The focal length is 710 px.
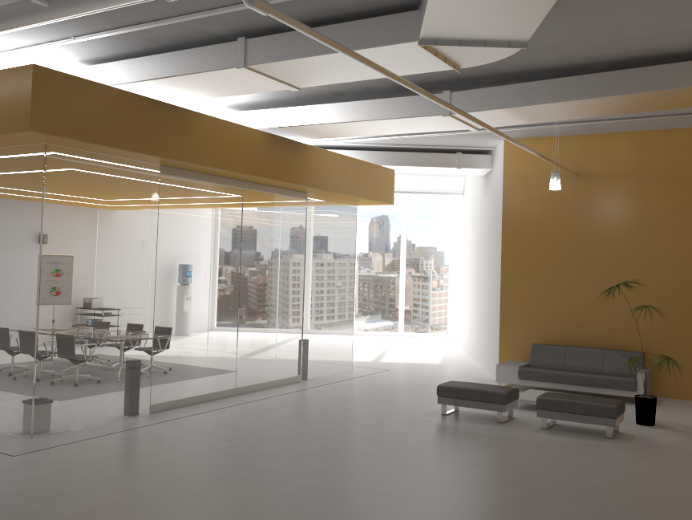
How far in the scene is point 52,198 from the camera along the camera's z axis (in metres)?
8.17

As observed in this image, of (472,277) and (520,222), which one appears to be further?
(472,277)

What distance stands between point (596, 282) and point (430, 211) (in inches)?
371

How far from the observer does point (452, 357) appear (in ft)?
54.1

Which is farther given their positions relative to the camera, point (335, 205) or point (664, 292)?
point (335, 205)

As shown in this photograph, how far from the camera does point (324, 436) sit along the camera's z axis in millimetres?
8432

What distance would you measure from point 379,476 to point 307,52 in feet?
13.9

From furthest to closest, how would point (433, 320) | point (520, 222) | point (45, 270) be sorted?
1. point (433, 320)
2. point (520, 222)
3. point (45, 270)

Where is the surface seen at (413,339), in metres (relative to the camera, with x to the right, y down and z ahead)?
(1.96, 2.29, 20.67)

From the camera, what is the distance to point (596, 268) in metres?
12.3

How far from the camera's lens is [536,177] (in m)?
12.9

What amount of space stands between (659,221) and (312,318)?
20.3 feet

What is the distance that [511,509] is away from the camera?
6009 mm

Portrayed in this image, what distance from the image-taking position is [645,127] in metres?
11.7

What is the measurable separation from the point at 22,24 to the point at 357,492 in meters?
4.97

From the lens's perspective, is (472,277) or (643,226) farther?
(472,277)

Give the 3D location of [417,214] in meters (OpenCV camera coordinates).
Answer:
(2.16, -1.37, 21.35)

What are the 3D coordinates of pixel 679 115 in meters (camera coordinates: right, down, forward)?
(5.10, -2.21, 10.65)

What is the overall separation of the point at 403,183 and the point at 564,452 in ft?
43.8

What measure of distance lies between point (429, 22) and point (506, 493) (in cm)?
422

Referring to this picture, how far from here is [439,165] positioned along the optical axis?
1445cm

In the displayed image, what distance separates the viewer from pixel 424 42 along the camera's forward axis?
21.3 ft

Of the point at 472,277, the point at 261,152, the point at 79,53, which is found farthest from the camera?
the point at 472,277
